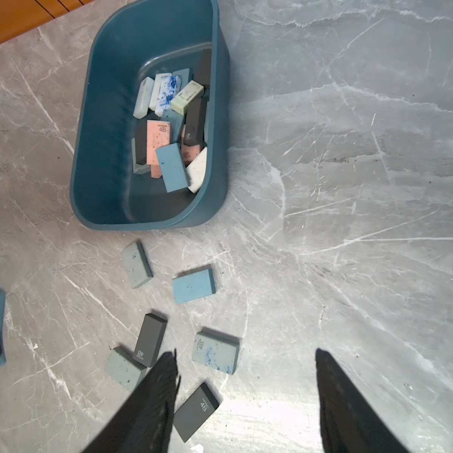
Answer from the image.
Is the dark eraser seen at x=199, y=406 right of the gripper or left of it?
left

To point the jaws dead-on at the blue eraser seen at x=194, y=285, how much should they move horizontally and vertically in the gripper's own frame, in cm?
left by 5.5, down by 8.6

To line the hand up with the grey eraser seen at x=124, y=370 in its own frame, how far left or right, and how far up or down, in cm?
left by 13.2, down by 16.8

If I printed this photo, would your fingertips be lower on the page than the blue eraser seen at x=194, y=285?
yes

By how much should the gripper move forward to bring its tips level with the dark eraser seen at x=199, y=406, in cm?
8.0

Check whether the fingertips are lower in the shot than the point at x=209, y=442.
no

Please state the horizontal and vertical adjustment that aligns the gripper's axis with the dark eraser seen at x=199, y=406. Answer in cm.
left by 4.5, down by 16.7

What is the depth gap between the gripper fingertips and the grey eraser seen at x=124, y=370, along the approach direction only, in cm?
11.4

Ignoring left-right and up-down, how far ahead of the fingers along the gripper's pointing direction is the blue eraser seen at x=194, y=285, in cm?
14.6

